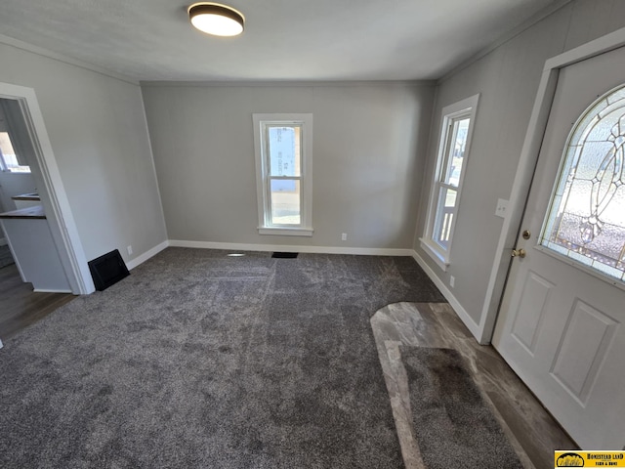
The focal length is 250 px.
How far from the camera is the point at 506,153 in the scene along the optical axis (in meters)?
1.87

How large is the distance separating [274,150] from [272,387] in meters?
3.02

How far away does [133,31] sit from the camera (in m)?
1.90

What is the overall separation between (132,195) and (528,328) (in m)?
4.49

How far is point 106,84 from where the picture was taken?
9.63 ft

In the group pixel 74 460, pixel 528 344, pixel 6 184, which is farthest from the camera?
pixel 6 184

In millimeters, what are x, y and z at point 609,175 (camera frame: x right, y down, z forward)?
(1528, -304, 1270)

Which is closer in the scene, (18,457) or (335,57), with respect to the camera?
(18,457)

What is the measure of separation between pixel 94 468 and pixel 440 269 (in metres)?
3.22

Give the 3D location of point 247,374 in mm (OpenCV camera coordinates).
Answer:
(-474, 1024, 1805)

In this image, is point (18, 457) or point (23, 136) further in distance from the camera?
point (23, 136)

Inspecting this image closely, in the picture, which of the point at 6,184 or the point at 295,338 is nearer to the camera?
the point at 295,338

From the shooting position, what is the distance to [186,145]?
3625mm

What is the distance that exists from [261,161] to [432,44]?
2.40 meters

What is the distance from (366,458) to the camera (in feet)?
4.27

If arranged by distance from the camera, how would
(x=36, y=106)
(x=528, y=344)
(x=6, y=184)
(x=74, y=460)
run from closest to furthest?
1. (x=74, y=460)
2. (x=528, y=344)
3. (x=36, y=106)
4. (x=6, y=184)

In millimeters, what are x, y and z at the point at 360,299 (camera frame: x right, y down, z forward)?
(539, 724, 2754)

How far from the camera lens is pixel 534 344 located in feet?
5.51

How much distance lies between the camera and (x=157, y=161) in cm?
373

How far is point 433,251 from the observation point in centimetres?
312

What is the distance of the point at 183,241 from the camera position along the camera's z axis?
163 inches

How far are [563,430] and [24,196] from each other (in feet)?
19.2

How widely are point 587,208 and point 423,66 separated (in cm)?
210
